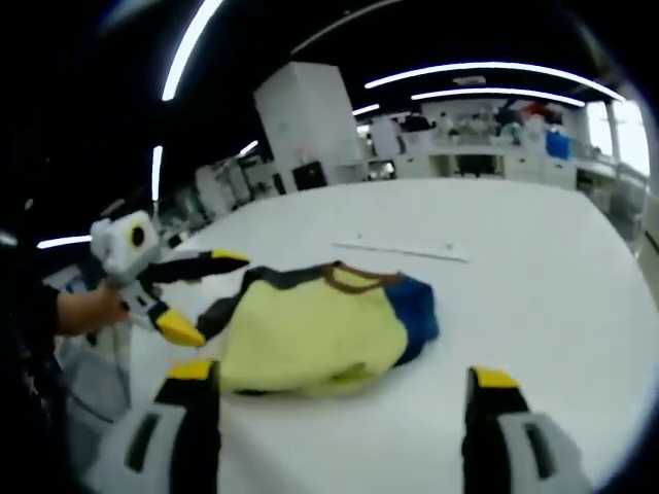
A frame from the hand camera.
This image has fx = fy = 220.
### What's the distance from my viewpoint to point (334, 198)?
Around 928 mm

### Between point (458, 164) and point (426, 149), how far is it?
Around 839 mm

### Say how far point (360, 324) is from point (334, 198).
Around 774 mm

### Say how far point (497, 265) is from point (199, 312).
Around 581 mm

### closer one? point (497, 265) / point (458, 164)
Point (497, 265)

